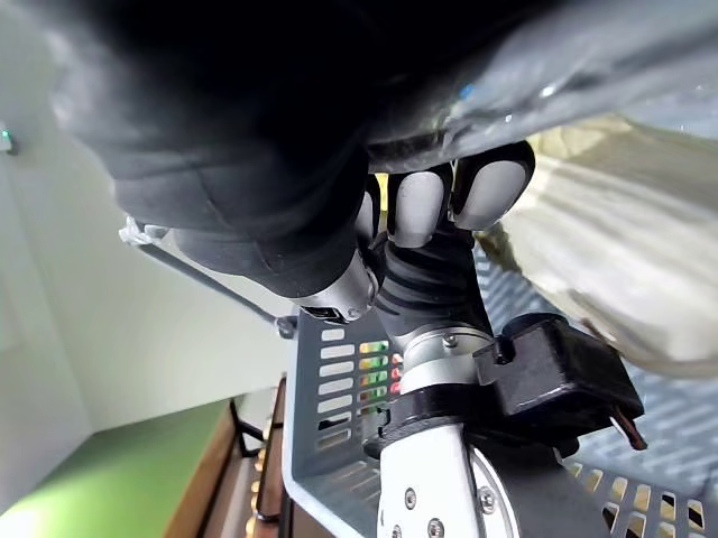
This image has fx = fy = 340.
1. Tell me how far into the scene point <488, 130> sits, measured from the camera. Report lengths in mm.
68
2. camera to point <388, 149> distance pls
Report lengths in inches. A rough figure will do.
3
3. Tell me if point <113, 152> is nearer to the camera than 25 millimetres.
nope
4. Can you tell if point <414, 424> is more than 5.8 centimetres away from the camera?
yep
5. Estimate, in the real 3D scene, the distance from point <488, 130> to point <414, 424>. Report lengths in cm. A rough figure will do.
10
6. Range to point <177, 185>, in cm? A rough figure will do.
5
